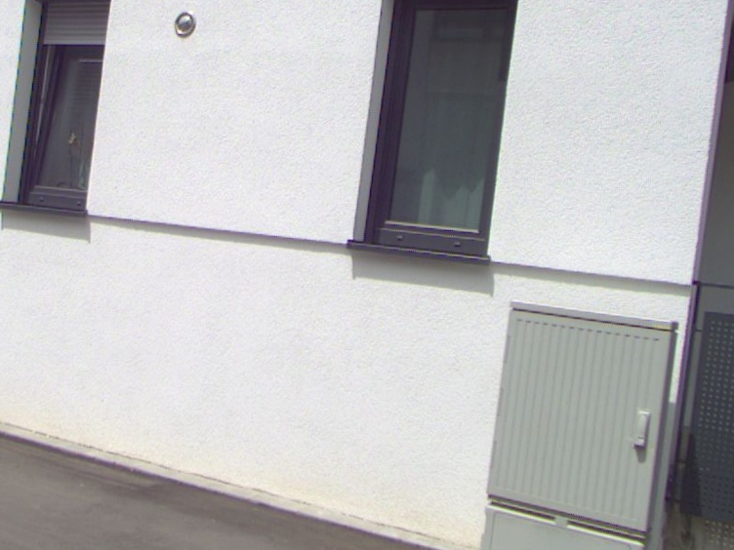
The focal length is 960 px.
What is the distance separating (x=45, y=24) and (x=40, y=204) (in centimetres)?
133

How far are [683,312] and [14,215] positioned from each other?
458 cm

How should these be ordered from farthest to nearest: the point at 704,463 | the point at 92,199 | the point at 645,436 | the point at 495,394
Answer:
1. the point at 92,199
2. the point at 495,394
3. the point at 704,463
4. the point at 645,436

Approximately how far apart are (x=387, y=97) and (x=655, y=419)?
2.42 metres

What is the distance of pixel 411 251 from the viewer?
19.6 ft

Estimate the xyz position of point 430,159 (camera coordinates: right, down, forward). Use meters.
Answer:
(0.37, -0.70, 6.21)

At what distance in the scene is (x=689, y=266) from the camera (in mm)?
5309

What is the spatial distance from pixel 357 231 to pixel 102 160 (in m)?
2.01

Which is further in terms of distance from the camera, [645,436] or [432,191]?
[432,191]

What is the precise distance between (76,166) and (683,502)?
4716 millimetres

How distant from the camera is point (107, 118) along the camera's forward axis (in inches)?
262

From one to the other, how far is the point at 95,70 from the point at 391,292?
315cm

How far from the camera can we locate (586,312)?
5368 millimetres

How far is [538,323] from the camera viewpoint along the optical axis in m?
5.10

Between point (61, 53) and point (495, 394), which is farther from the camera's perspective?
point (61, 53)

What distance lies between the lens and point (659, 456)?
4.85 meters

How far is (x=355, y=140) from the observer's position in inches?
236

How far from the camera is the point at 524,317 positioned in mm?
5109

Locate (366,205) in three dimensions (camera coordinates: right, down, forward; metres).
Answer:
(-0.02, -0.42, 6.05)

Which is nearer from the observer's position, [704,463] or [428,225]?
[704,463]

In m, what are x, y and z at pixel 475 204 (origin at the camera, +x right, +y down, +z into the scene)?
(0.63, -0.41, 6.07)

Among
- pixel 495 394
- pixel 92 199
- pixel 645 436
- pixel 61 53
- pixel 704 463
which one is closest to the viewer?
pixel 645 436

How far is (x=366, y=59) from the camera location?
19.5ft
